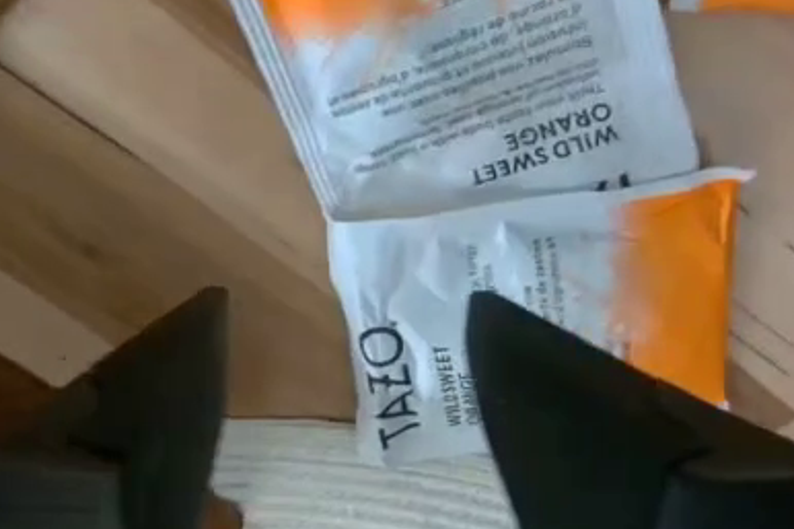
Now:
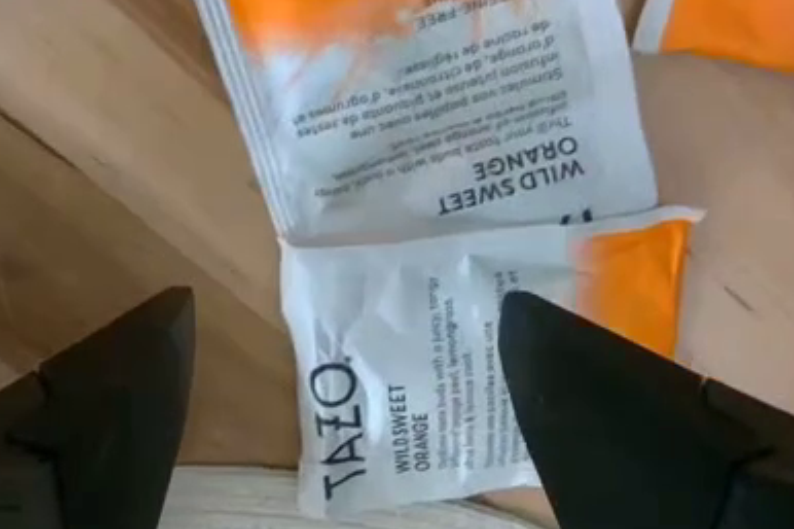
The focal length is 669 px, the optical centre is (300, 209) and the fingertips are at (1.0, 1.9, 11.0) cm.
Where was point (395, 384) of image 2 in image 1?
[440, 345]
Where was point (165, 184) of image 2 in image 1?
[217, 167]
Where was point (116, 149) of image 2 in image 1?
[171, 138]
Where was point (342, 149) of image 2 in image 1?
[376, 127]
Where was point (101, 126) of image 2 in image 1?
[157, 119]
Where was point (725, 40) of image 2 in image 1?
out of view
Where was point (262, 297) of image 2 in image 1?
[313, 266]
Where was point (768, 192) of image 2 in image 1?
out of view
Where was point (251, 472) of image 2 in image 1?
[314, 424]
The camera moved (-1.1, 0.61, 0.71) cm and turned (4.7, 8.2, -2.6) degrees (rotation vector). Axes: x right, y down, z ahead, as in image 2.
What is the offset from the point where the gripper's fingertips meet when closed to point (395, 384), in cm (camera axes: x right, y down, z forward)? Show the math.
In image 1: (440, 345)
Lens distortion: small
Corrected for the turn = (440, 345) rotated by (-4.7, -8.2, 2.6) degrees = (337, 404)
Disparity in x = 337 - 395 = -58 px
Pixels from centre = 337 - 300 = 37 px
Depth = (focal length × move right - pixels from centre × move ahead) / disparity = (669 × (-1.1) - 37 × 0.71) / (-58) = (-735.9 - 26.27) / (-58) = -762.17 / (-58) = 13.1 cm
Right of the camera = (x - centre x) × depth / focal length = (395 - 300) × 13.1 / 669 = 1.9 cm
Down from the camera = (y - centre y) × depth / focal length = (384 - 209) × 13.1 / 669 = 3.4 cm
From the fingertips = (right, down, depth) - fingertips = (1.9, 3.4, 13.1) - (1.0, 1.9, 11.0) = (0.9, 1.5, 2.1) cm
Would closing now pinch that exact spot? no
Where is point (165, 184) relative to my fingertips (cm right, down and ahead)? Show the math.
In image 1: (217, 167)
Lens distortion: small
Corrected for the turn = (217, 167) rotated by (-4.7, -8.2, 2.6) degrees = (118, 216)
Disparity in x = 118 - 165 = -47 px
Pixels from centre = 118 - 300 = -182 px
Depth = (focal length × move right - pixels from centre × move ahead) / disparity = (669 × (-1.1) - (-182) × 0.71) / (-47) = (-735.9 - (-129.22)) / (-47) = -606.68 / (-47) = 12.9 cm
Right of the camera = (x - centre x) × depth / focal length = (165 - 300) × 12.9 / 669 = -2.6 cm
Down from the camera = (y - centre y) × depth / focal length = (184 - 209) × 12.9 / 669 = -0.5 cm
From the fingertips = (right, down, depth) - fingertips = (-2.6, -0.5, 12.9) - (1.0, 1.9, 11.0) = (-3.6, -2.4, 1.9) cm
Would closing now pinch that exact spot? no
